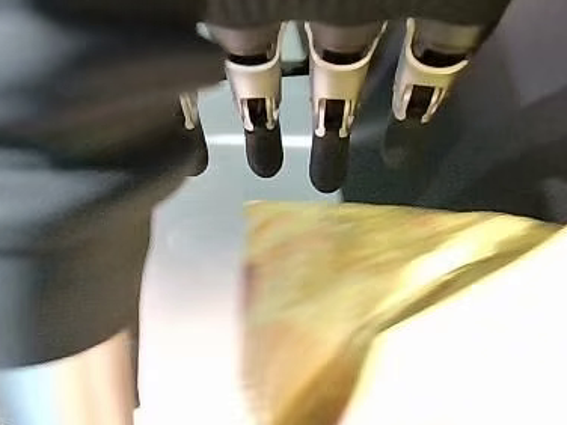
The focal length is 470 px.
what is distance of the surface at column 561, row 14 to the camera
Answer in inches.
7.4 inches
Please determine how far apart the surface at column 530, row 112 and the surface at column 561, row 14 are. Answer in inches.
1.3 inches
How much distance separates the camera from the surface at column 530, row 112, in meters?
0.196 meters
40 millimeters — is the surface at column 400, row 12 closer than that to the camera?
no
